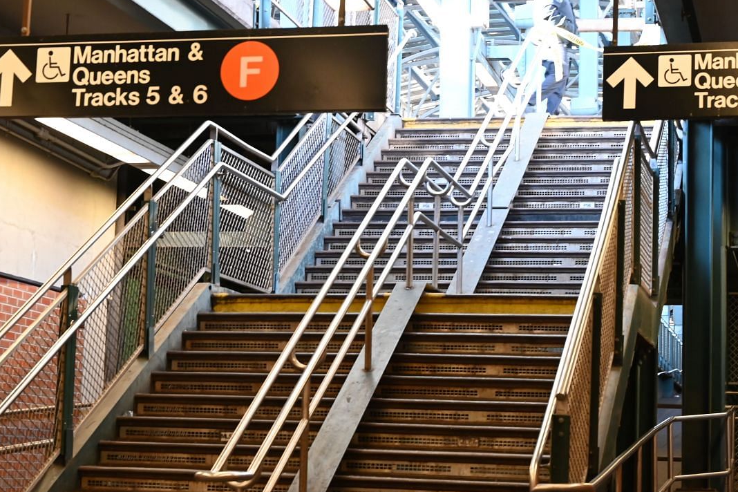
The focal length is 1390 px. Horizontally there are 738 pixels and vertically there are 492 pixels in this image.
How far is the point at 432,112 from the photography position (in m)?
33.5

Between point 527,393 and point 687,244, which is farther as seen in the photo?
point 687,244

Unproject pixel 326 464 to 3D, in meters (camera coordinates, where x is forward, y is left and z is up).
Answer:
(8.61, 0.26, -1.35)

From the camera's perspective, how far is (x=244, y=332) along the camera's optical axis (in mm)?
10507

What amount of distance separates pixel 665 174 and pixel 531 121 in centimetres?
290

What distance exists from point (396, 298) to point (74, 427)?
2.59 m

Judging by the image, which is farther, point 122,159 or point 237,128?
point 237,128

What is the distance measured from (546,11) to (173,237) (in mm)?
14725

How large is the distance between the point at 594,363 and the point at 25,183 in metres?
6.71

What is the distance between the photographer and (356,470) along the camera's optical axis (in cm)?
887

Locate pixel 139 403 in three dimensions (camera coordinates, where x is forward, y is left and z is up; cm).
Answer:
(986, 163, -112)

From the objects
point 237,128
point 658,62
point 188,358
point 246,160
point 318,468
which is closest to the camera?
point 658,62

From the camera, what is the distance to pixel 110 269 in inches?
449

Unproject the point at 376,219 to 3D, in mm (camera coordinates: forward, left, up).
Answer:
(14418, -74, 275)

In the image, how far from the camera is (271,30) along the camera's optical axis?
702 centimetres

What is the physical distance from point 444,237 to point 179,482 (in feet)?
12.8

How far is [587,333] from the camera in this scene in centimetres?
833

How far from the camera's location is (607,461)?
29.3 feet

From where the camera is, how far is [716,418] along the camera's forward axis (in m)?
12.9

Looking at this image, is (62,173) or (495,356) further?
(62,173)

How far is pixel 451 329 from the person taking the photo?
1031cm

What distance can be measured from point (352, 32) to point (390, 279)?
6011 mm

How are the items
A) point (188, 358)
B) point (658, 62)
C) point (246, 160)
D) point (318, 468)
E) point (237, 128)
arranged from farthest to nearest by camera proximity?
point (237, 128) > point (246, 160) > point (188, 358) > point (318, 468) > point (658, 62)
